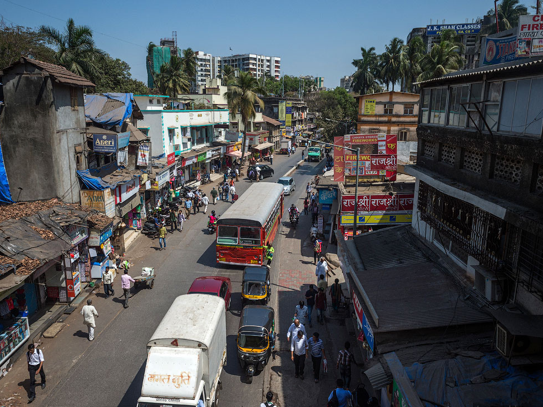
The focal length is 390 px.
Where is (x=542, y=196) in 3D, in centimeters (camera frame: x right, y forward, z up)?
(535, 796, 14)

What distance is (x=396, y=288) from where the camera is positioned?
11.0 metres

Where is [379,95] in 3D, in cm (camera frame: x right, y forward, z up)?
(987, 3648, 994)

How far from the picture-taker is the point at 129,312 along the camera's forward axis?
16.4 metres

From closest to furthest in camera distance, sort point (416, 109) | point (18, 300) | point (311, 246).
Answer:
point (18, 300)
point (311, 246)
point (416, 109)

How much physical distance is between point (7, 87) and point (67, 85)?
2.39 m

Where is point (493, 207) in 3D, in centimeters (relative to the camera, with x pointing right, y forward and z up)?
(493, 889, -9)

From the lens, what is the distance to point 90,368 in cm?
1255

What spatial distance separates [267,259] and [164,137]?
1751 cm

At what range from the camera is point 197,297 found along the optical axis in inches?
476

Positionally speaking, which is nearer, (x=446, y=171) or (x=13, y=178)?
(x=446, y=171)

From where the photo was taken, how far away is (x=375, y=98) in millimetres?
36601

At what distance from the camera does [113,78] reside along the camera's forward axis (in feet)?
155

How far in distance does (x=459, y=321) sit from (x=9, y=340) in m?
13.2

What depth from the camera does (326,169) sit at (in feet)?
151

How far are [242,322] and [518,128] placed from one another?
9.43 metres

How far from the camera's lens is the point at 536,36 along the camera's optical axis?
350 inches

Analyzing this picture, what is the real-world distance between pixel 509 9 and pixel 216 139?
5473 centimetres

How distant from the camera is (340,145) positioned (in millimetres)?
22872

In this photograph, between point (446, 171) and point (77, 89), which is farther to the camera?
point (77, 89)

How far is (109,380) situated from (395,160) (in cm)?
1643

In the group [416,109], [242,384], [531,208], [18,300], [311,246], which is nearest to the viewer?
[531,208]

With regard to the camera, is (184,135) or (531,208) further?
(184,135)
